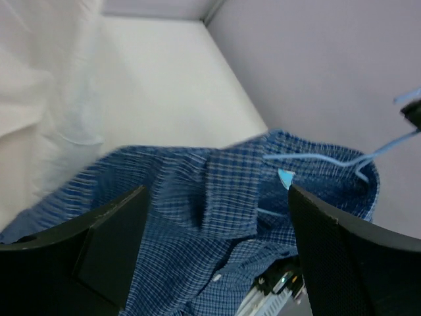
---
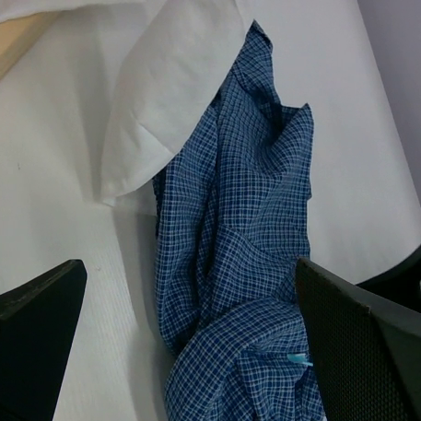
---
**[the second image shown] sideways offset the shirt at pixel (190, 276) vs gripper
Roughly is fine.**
5 millimeters to the right

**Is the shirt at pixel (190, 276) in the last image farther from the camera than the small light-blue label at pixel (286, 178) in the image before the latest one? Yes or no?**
yes

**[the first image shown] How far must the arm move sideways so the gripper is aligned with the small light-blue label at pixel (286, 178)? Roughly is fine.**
69 millimeters to the right

